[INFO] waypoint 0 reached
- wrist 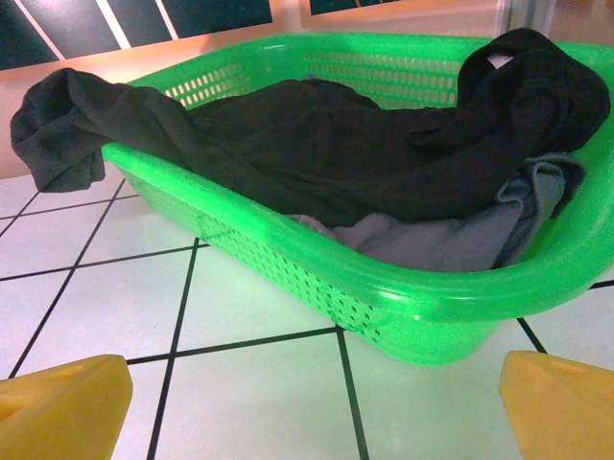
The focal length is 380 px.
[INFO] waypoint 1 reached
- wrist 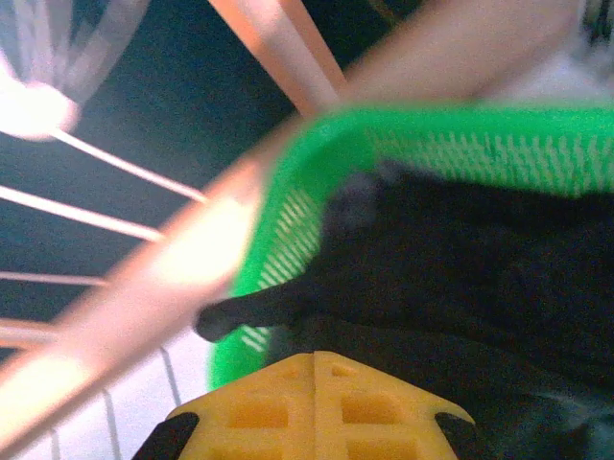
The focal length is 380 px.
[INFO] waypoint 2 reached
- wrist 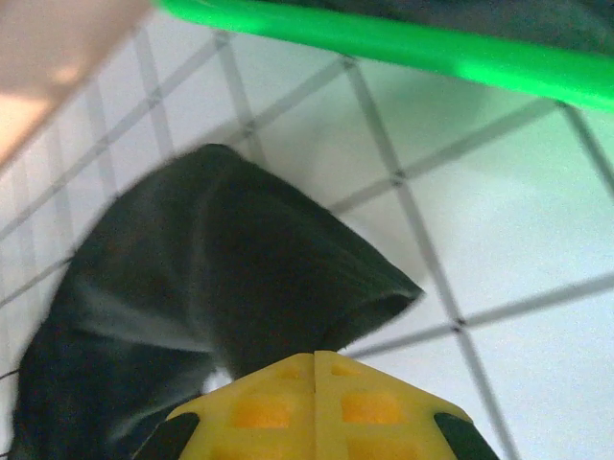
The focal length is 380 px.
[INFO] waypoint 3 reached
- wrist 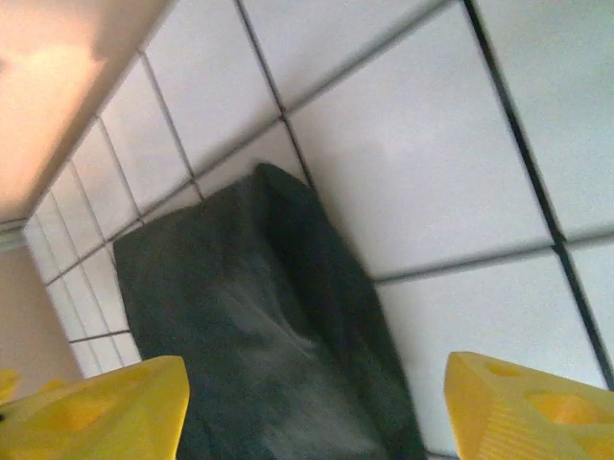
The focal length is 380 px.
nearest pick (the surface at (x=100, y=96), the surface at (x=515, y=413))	The surface at (x=515, y=413).
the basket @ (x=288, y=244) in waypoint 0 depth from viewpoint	0.14 metres.
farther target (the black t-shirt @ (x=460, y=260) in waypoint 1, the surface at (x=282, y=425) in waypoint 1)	The black t-shirt @ (x=460, y=260) in waypoint 1.
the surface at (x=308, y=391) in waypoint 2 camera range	0.07 metres.
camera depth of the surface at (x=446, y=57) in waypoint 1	0.31 metres.
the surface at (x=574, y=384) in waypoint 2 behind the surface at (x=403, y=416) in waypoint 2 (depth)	0.13 metres.
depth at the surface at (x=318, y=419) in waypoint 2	0.06 metres.
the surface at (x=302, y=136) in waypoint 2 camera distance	0.29 metres.
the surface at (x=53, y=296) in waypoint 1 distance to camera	0.33 metres.
